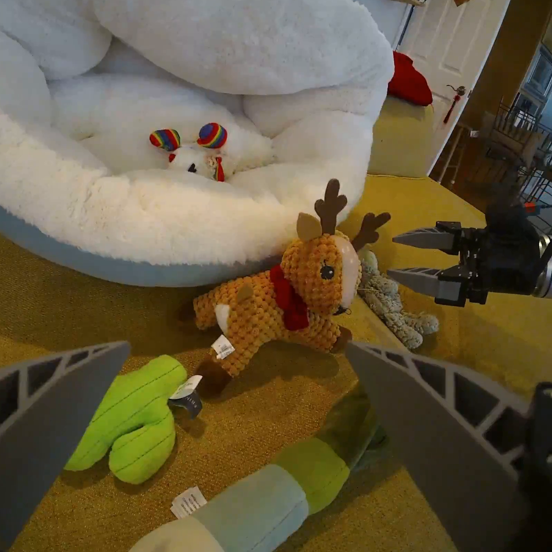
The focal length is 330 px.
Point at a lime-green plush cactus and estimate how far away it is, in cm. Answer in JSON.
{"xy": [131, 424], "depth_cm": 21.0}
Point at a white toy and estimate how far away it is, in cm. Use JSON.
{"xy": [380, 293], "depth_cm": 43.0}
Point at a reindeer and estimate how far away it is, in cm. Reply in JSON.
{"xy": [288, 303], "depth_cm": 27.8}
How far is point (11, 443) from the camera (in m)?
0.061
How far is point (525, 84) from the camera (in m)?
2.609
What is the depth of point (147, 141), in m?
0.408
